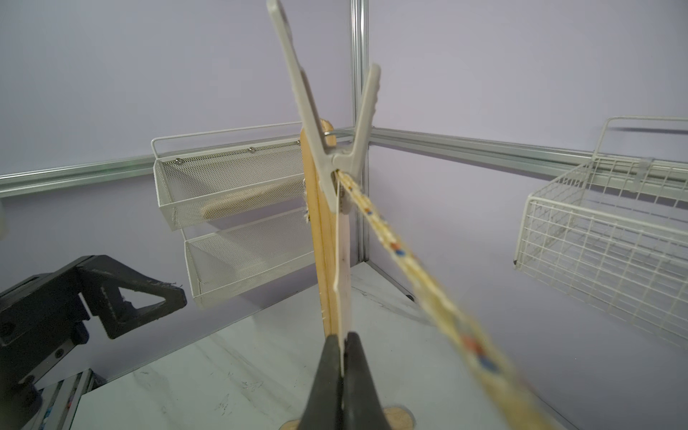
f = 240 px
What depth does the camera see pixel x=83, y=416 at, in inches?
17.4 inches
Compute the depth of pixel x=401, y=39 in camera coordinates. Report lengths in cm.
50.8 centimetres
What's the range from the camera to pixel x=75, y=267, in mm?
185 millimetres
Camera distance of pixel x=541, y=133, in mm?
342 millimetres
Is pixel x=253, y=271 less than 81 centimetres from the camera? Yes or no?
yes
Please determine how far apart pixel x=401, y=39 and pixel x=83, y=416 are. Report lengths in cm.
91.8 centimetres
